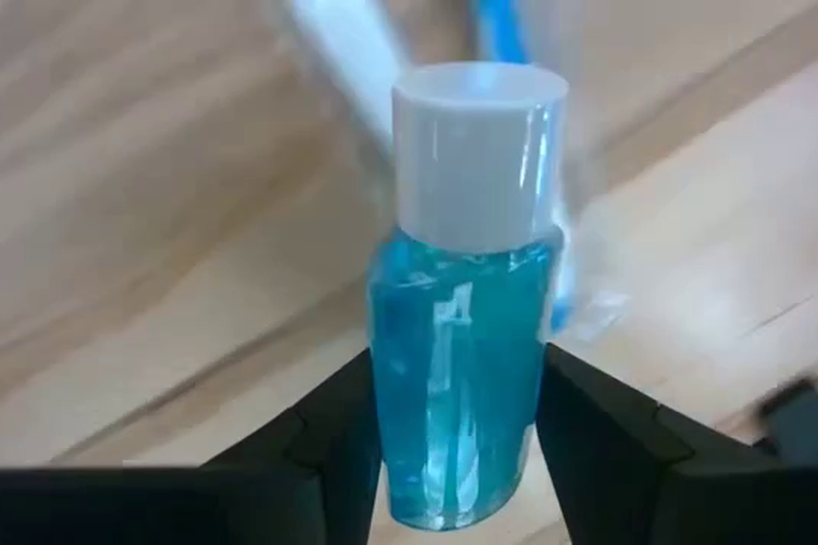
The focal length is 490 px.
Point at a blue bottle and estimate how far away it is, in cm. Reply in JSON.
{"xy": [459, 280], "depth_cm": 7.5}
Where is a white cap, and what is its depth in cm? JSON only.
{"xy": [479, 111], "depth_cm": 6.9}
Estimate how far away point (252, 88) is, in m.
0.10
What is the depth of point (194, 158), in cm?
10.4
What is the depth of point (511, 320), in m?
0.08
